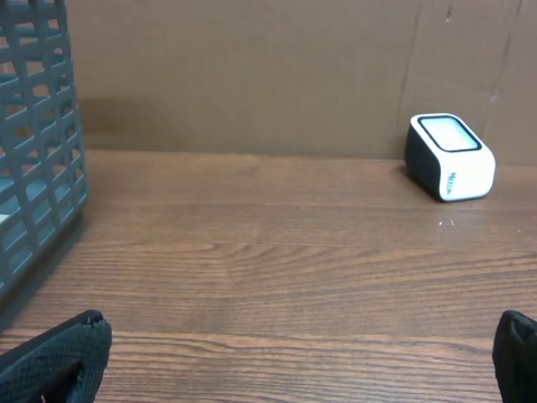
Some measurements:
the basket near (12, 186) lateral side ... left
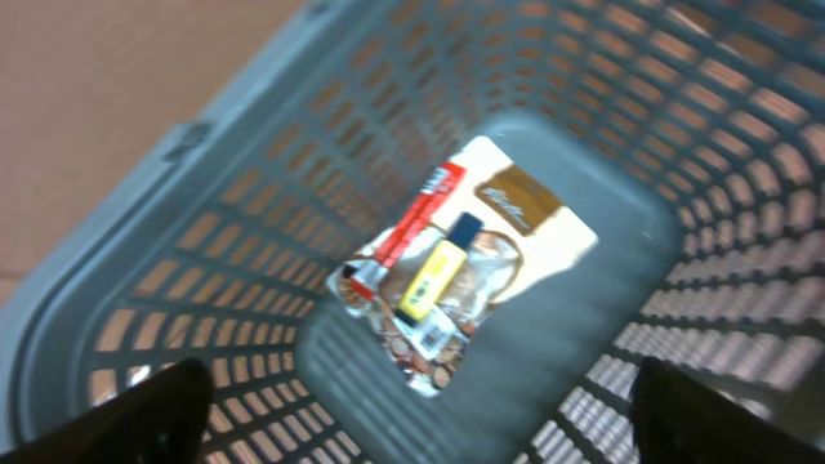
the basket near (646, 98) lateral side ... right
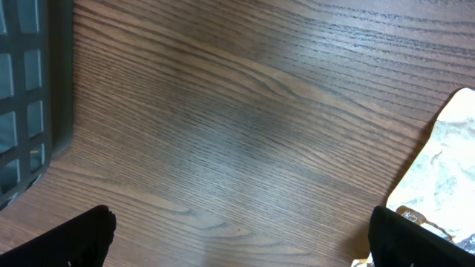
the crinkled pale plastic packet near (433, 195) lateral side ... right
